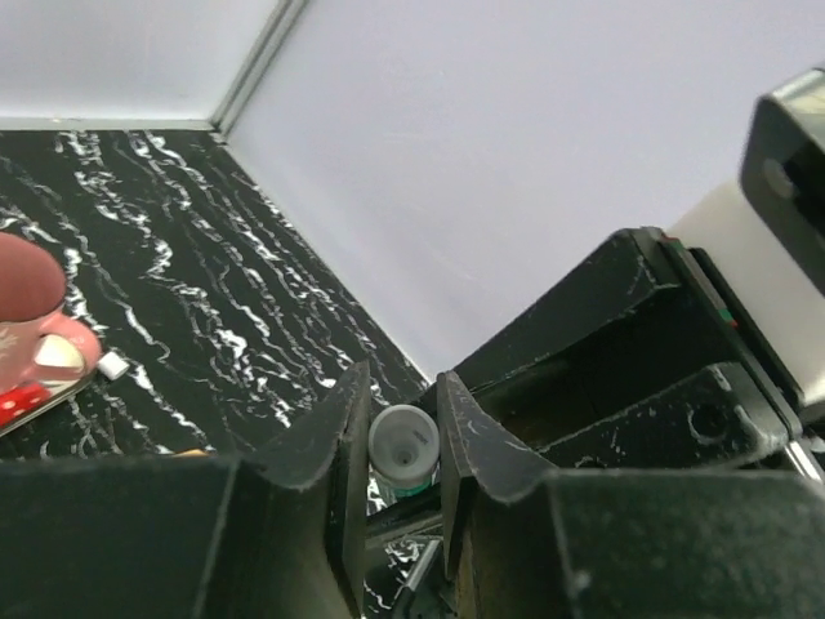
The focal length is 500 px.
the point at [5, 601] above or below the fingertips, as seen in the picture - below
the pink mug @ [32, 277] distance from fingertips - 38 cm
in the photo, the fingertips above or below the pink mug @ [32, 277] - below
